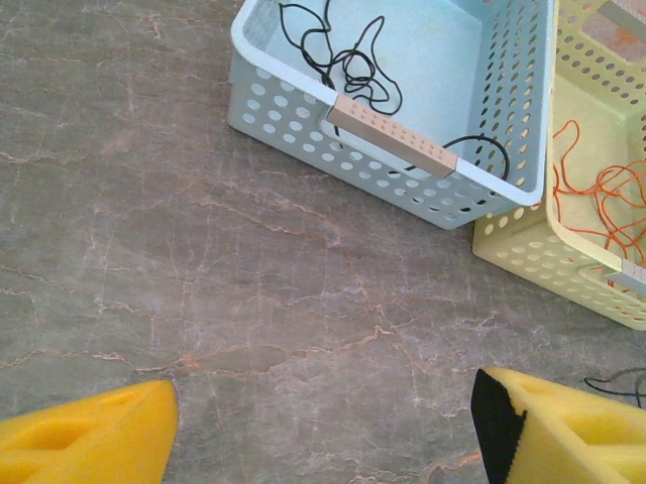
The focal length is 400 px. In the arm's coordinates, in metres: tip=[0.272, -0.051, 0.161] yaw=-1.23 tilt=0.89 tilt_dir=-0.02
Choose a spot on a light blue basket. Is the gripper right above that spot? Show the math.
Light blue basket: pixel (469, 61)
Spot straight below the gripper: (221, 391)
Error right in the image ≈ 0.220 m
Error up in the image ≈ 0.311 m
Image right, in the arm's axes = (cos(yaw), sin(yaw)) = (cos(-1.23), sin(-1.23)) = (0.334, -0.942)
Image up, in the arm's axes = (-sin(yaw), cos(yaw)) = (0.942, 0.334)
Move = error right * image right + error up * image up = 0.220 * (0.334, -0.942) + 0.311 * (0.942, 0.334) = (0.366, -0.103) m
New position = tip + move = (0.272, -0.051) + (0.366, -0.103) = (0.638, -0.154) m
Length of the move = sqrt(0.366^2 + (-0.103)^2) = 0.380 m
Lined up (within 0.02 m)? 0.380 >= 0.02, so no
